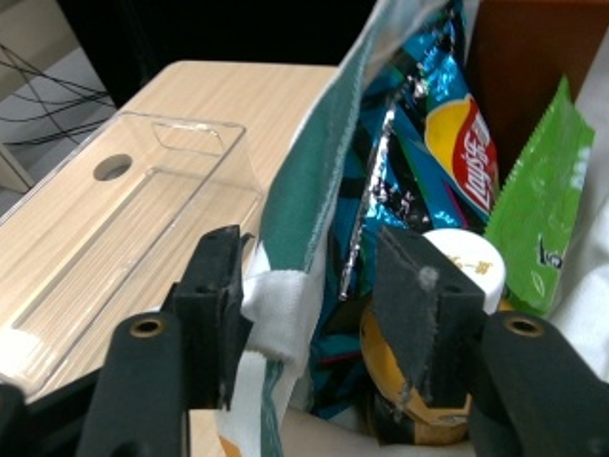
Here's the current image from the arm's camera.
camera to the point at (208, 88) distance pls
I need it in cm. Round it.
The camera sees the point at (208, 88) at a depth of 57 centimeters.

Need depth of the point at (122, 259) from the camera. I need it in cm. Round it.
From where the picture was taken, the point at (122, 259) is about 38 centimeters away.

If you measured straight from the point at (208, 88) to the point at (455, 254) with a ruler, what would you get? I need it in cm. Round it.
The Euclidean distance from the point at (208, 88) to the point at (455, 254) measures 52 centimeters.

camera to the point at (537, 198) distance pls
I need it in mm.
The point at (537, 198) has a depth from the camera of 180 millimeters.

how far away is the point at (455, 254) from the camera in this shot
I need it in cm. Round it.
From the viewpoint of this photo, the point at (455, 254) is 13 centimeters away.

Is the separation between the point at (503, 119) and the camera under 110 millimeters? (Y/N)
N

